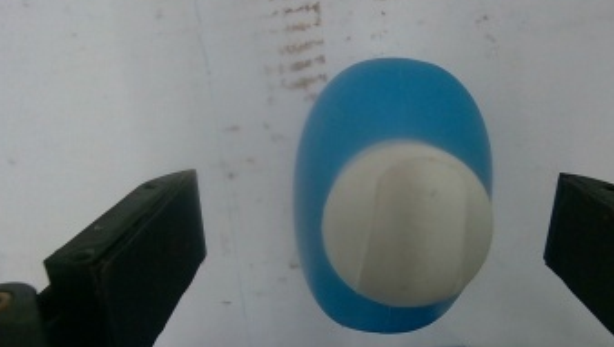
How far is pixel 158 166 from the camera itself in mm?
283

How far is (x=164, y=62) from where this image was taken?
0.884ft

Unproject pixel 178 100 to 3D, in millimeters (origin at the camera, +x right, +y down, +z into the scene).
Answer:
(-86, -50, 273)

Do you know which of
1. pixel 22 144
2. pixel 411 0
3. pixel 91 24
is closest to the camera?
pixel 411 0

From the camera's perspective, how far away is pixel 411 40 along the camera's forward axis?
0.25m

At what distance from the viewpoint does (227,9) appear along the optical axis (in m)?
0.26

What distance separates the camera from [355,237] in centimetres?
7.6

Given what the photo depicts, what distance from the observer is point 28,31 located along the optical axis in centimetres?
27.6

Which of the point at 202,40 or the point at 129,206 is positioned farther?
the point at 202,40

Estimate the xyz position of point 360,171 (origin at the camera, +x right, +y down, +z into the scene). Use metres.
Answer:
(0.011, 0.000, 0.077)

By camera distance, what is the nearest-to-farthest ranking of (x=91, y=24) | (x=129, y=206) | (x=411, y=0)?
(x=129, y=206) < (x=411, y=0) < (x=91, y=24)

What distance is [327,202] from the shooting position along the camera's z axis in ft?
0.27

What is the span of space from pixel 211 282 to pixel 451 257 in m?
0.25

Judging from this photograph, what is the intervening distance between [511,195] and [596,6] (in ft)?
0.44

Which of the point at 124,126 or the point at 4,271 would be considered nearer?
the point at 124,126

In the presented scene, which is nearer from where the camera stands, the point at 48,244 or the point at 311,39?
the point at 311,39

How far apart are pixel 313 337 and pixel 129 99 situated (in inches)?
8.43

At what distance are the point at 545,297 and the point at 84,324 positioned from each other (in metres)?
0.30

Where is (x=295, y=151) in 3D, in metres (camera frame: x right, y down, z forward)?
(-0.007, -0.015, 0.271)

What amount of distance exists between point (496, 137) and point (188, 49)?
0.22 metres

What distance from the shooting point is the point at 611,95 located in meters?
0.24

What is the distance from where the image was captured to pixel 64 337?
0.06m

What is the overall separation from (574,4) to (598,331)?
23.3 centimetres
